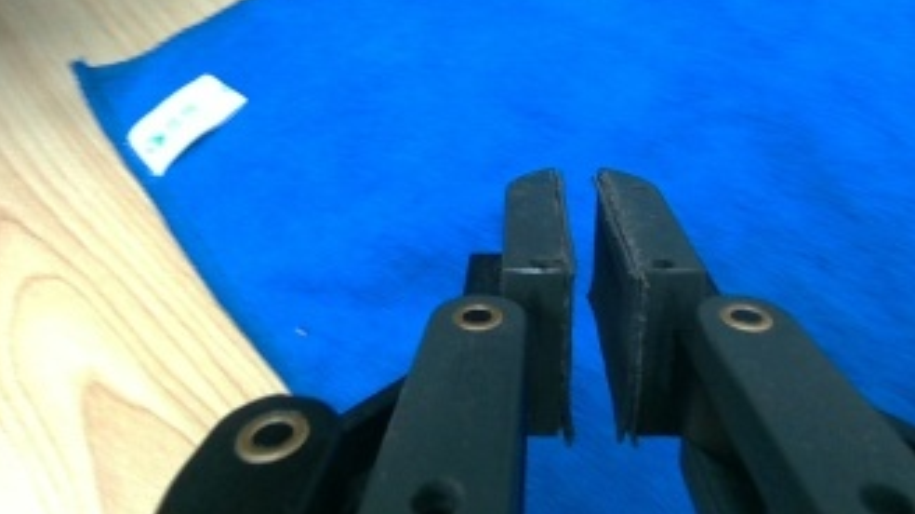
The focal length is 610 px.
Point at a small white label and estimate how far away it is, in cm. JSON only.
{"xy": [196, 110], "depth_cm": 19.8}
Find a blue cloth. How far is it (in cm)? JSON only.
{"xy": [796, 29], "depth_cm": 20.1}
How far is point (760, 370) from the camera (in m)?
0.059
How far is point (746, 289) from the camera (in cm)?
15.2
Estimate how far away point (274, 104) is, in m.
0.197
